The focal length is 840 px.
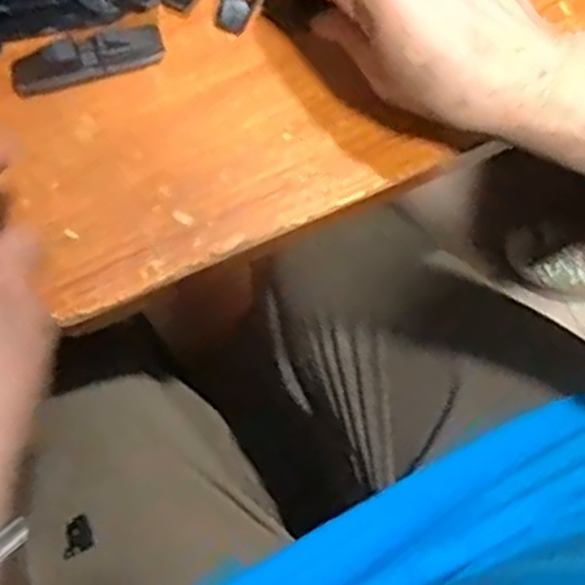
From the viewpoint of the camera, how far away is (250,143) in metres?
0.412

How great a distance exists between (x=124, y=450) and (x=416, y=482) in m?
0.166

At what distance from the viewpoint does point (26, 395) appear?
30.4 centimetres

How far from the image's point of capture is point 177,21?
0.427 m

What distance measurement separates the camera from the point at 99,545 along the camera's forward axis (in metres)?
0.469

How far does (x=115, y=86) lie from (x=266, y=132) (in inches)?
3.16

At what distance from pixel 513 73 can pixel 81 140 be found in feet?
0.688

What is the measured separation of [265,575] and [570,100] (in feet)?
0.977

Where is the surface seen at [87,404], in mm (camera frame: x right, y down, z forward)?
(-117, 63, 492)

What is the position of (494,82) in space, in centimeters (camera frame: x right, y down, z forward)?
(8.1, -8.4, 32.8)

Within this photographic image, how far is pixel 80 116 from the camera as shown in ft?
1.345

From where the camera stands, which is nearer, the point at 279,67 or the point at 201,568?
the point at 279,67

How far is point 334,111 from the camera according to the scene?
1.359 ft

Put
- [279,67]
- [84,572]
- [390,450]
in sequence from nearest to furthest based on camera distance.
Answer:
[279,67]
[84,572]
[390,450]

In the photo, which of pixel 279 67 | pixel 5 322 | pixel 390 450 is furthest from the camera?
pixel 390 450

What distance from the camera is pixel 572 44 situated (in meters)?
0.333

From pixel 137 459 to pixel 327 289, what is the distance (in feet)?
0.667

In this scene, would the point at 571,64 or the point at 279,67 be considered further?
the point at 279,67

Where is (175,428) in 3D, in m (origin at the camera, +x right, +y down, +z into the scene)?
(-0.072, 0.081, 0.526)

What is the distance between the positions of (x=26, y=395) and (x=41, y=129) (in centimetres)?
15.8

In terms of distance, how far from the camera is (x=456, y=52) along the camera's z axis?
328 millimetres

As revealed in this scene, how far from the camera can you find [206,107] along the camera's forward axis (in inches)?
16.39
